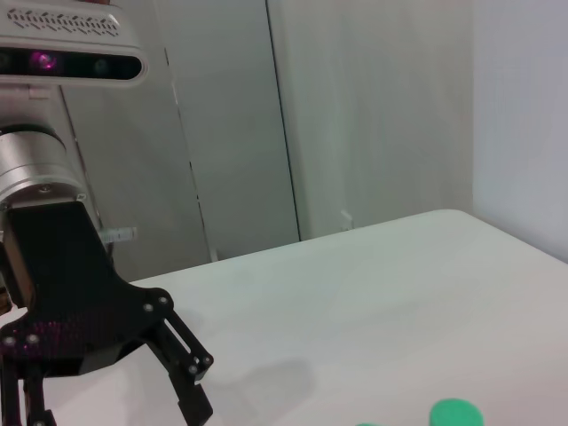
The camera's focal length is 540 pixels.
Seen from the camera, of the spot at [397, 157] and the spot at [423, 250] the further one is the spot at [397, 157].
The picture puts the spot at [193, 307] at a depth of 0.578 meters.
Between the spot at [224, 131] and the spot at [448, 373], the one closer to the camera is the spot at [448, 373].
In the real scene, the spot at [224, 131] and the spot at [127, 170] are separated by 0.363 meters, point to point.
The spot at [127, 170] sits 1.884 meters from the camera.
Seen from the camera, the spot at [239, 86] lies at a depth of 1.855 meters.
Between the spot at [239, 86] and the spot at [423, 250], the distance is 1.345 meters.
